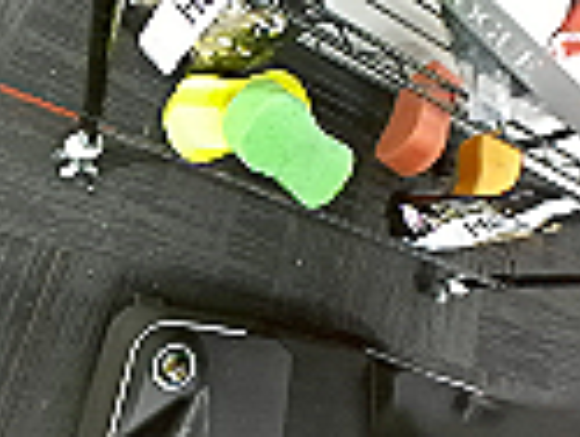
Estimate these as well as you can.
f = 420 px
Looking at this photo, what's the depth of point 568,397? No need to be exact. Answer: About 1.31 m
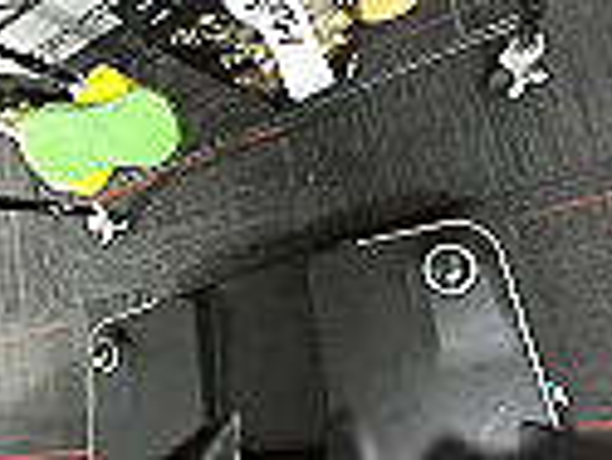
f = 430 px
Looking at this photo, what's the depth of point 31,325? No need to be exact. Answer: About 1.18 m
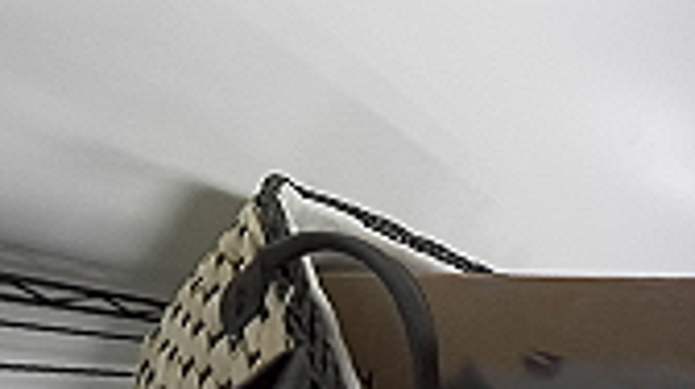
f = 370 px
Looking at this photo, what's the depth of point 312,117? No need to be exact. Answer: About 0.32 m
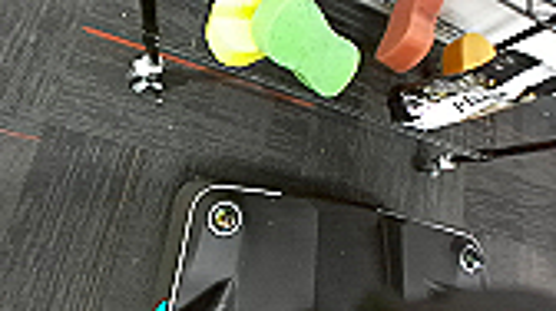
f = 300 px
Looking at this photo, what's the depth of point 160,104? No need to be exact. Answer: About 0.74 m
